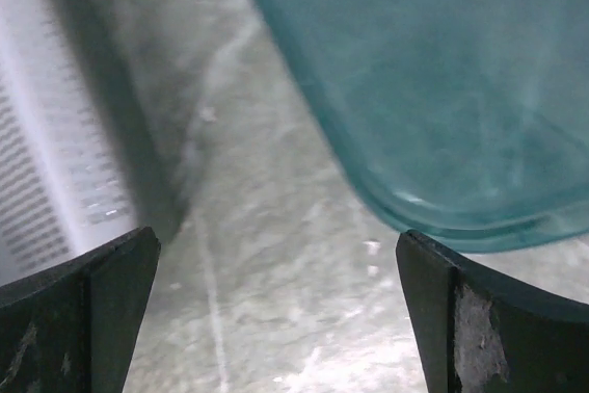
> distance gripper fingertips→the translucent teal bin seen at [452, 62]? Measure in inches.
6.0 inches
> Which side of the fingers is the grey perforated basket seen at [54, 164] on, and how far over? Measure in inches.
5.7 inches to the left
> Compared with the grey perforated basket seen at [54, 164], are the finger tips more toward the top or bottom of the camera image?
bottom
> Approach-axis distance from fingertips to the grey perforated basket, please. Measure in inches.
3.5 inches
